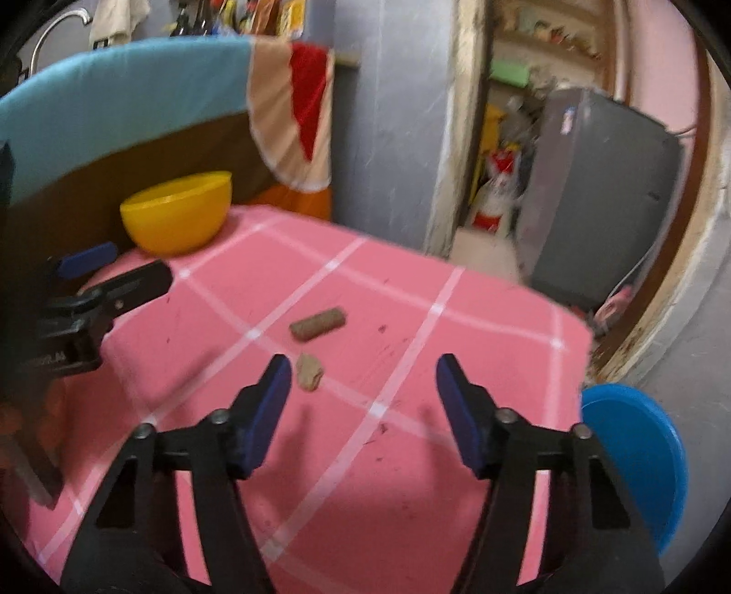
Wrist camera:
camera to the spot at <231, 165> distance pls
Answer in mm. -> 354 millimetres.
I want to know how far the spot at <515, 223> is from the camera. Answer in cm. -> 136.9 centimetres.
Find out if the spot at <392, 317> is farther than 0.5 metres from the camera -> No.
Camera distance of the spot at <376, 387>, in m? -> 0.167 metres.
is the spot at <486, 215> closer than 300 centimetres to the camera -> Yes.
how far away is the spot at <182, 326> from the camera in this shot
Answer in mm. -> 188 millimetres.
